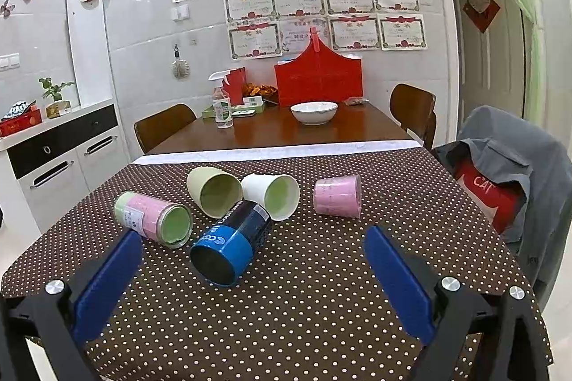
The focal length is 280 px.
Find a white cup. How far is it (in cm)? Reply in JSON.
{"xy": [272, 195], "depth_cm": 44.3}
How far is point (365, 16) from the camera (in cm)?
125.9
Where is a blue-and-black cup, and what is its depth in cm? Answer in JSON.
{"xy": [232, 243], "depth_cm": 30.4}
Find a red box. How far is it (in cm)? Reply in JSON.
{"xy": [319, 82], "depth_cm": 124.8}
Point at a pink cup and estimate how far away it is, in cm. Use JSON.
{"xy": [337, 195], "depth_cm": 39.0}
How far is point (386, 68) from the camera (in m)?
1.34
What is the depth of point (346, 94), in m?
1.24
